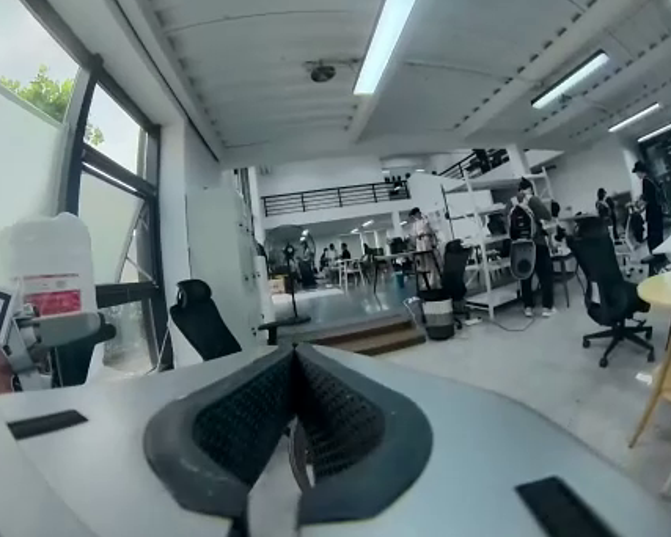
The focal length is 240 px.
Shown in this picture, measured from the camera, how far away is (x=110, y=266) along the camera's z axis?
1.219m

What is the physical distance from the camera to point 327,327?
3.224 m

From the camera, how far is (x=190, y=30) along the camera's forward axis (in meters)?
0.962

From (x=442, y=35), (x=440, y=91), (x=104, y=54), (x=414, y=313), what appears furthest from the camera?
(x=414, y=313)

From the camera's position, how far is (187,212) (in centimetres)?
165.4

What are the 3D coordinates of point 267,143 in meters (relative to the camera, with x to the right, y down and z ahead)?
(-0.912, -1.725, 2.877)

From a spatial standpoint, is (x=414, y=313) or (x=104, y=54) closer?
(x=104, y=54)

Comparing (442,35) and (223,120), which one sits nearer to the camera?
(442,35)

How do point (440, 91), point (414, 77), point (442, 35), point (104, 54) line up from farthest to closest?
point (440, 91)
point (414, 77)
point (442, 35)
point (104, 54)

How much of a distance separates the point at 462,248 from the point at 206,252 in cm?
308.9

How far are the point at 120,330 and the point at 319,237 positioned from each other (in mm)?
4832

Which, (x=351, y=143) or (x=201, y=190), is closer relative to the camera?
(x=201, y=190)

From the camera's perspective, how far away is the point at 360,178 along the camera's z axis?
555.8 centimetres

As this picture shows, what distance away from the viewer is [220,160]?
2.758m

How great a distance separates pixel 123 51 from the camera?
0.705 meters

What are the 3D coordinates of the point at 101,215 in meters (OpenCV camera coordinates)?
(-1.553, -0.291, 1.094)

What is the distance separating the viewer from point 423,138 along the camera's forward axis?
3327 millimetres

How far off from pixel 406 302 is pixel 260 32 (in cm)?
360.4

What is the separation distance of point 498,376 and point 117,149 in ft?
11.301

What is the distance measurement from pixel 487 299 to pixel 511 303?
637 millimetres

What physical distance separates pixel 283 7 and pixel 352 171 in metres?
4.602

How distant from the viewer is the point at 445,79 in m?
2.092

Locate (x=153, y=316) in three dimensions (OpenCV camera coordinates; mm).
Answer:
(-1434, 443, 1576)
